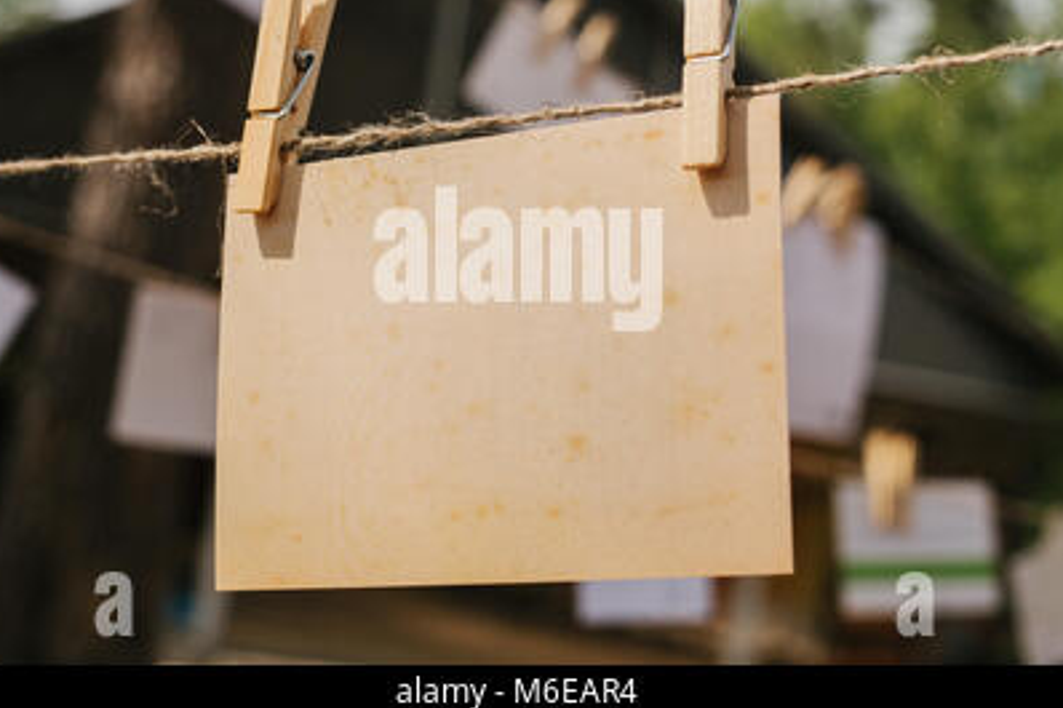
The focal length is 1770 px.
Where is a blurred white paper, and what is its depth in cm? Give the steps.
Pixel: (831, 327)
Opposite edges: (826, 442), (834, 239)
Apparent size = √((834 − 826)² + (442 − 239)²) = 203 px
Actual size ≈ 10.4 cm
Depth = focal length × actual size / apparent size = 1770 × 10.4 / 203 = 90.7 cm
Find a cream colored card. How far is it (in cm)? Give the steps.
Pixel: (511, 364)
Opposite edges: (223, 423), (778, 305)
Apparent size = √((778 − 223)² + (423 − 305)²) = 567 px
Actual size ≈ 14.5 cm
Depth = focal length × actual size / apparent size = 1770 × 14.5 / 567 = 45.3 cm
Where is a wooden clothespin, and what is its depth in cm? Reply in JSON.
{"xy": [284, 70], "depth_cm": 47.3}
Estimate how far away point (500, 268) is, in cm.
45.5
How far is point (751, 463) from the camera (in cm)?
44.0
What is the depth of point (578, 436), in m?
0.448
